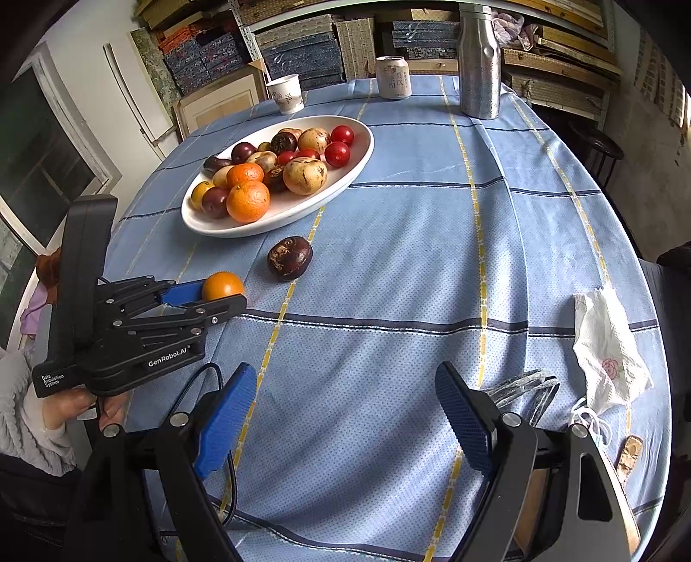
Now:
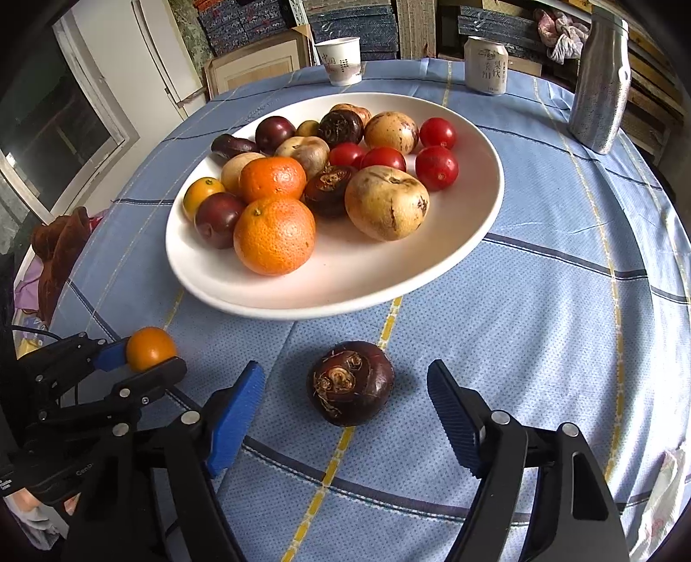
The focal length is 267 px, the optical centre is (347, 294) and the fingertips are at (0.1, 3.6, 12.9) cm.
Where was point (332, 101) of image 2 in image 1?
[280, 127]
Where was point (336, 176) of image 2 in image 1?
[279, 169]
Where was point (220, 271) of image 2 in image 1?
[220, 226]
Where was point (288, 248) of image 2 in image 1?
[255, 201]
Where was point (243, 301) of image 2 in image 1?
[235, 231]
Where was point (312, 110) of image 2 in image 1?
[267, 134]
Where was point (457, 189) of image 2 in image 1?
[349, 164]
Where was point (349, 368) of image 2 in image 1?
[286, 245]
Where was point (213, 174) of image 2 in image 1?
[207, 180]
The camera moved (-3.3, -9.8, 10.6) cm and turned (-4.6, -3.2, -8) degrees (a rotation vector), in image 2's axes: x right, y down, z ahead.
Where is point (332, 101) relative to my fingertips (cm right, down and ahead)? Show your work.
In image 1: (280, 127)
Lens distortion: too large to triangulate
Estimated depth ≈ 23.1 cm
Right of the camera ≈ -1.6 cm
Down from the camera ≈ -20.7 cm
From the fingertips = (right, down, depth) − fingertips = (-1.6, -20.7, 23.1) − (0.1, 3.6, 12.9) = (-1.7, -24.3, 10.2) cm
Between the fingers? no
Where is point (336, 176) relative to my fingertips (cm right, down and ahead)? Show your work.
In image 1: (279, 169)
Lens distortion: too large to triangulate
Estimated depth ≈ 16.2 cm
Right of the camera ≈ -0.7 cm
Down from the camera ≈ -7.8 cm
From the fingertips = (right, down, depth) − fingertips = (-0.7, -7.8, 16.2) − (0.1, 3.6, 12.9) = (-0.8, -11.4, 3.3) cm
Between the fingers? no
